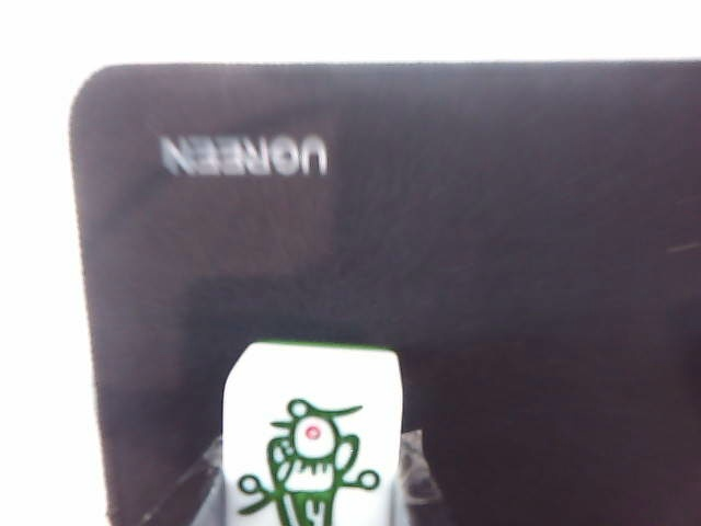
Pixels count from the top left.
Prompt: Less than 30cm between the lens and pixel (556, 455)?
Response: yes

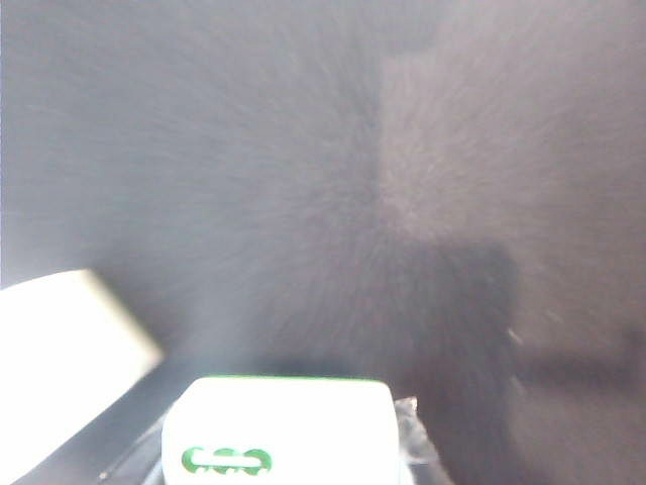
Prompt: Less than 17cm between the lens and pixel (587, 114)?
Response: yes

